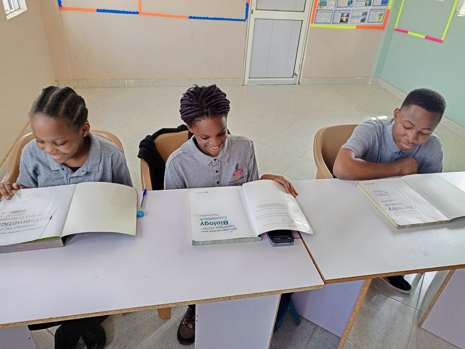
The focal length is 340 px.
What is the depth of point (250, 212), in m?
1.151
